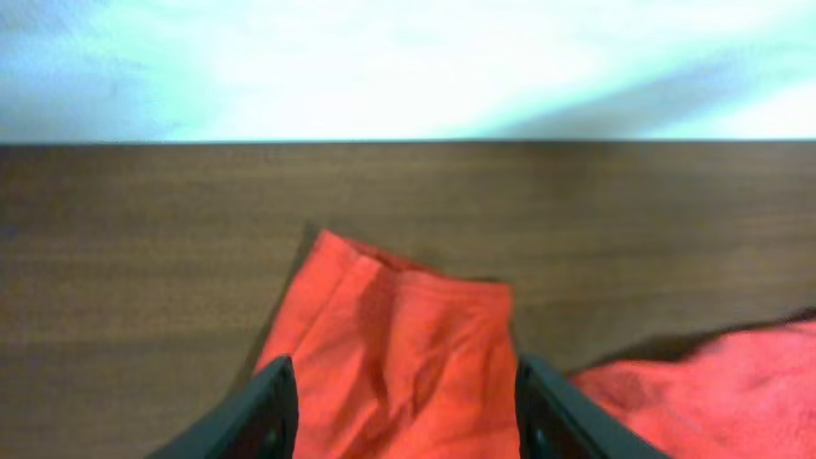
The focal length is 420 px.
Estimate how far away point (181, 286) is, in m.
0.295
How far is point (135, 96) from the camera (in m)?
0.273
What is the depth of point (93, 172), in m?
0.310
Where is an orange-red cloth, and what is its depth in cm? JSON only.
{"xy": [392, 332], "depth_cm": 30.4}
